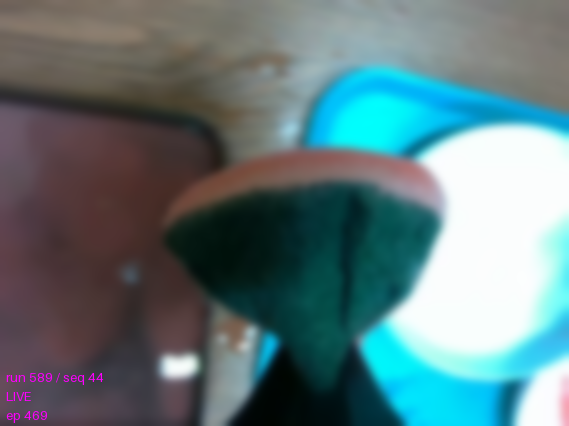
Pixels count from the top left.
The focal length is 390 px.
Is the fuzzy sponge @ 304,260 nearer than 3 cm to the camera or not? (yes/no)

no

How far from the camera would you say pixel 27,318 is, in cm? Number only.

29.1

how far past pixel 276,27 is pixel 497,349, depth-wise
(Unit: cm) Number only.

5.3

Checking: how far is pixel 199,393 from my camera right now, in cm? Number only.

31.6

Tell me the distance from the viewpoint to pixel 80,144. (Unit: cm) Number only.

26.9

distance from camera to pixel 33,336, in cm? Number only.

29.4

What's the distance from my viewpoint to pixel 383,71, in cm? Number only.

26.1

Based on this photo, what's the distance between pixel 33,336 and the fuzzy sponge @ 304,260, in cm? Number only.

30.2

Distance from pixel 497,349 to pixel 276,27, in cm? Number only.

31.3

